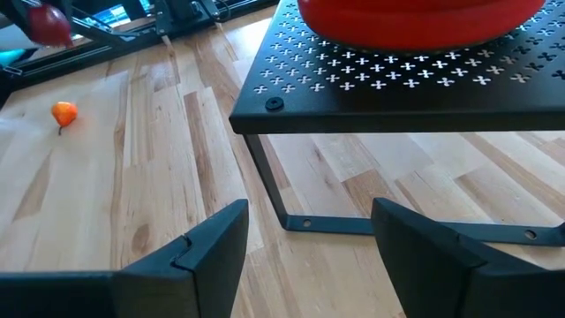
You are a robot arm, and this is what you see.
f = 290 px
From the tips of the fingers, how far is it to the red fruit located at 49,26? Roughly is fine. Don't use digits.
Thirty-nine centimetres.
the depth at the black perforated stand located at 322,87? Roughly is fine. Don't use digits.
Fifteen centimetres.
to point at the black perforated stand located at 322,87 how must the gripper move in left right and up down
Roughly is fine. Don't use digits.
Right one centimetre, then up four centimetres.
